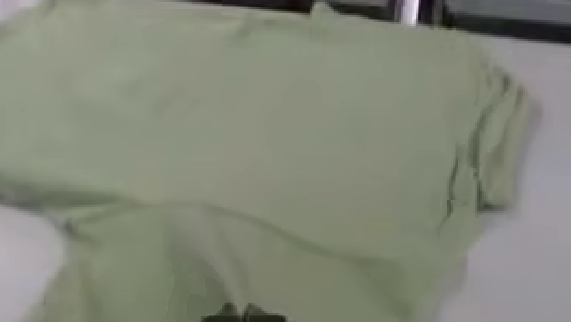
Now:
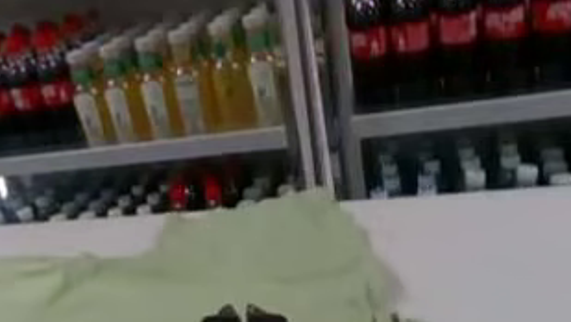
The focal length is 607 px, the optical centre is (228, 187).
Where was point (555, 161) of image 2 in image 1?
out of view
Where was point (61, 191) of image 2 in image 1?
hidden
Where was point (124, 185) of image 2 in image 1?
hidden
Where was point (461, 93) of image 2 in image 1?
out of view
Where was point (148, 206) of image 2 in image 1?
hidden
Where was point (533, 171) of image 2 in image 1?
out of view
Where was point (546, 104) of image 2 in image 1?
out of view
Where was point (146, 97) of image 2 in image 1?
out of view
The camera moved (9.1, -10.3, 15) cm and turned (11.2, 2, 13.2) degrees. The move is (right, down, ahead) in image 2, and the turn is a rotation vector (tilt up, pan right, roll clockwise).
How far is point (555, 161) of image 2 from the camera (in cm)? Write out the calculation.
In image 1: out of view, so can't triangulate
Depth: about 106.4 cm
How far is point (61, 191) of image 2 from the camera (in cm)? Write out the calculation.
In image 1: hidden, so can't triangulate
Depth: about 145.6 cm
